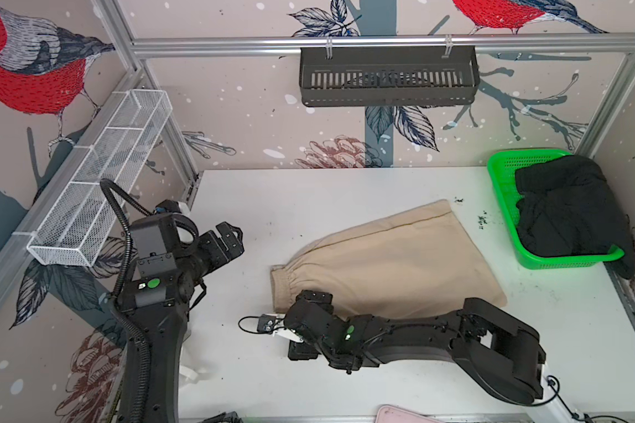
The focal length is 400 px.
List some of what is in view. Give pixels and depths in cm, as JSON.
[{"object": "horizontal aluminium frame bar", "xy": [310, 45], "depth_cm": 92.7}, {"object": "black hanging wire basket", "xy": [347, 76], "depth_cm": 95.3}]
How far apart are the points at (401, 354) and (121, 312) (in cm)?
37.9
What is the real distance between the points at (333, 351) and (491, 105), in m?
0.781
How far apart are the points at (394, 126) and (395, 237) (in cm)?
32.7
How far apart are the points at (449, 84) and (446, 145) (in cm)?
28.9
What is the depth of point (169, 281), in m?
0.540
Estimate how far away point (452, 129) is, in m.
1.166
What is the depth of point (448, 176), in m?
1.241
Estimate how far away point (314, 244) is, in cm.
104.5
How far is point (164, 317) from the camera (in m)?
0.501
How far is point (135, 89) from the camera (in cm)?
92.9
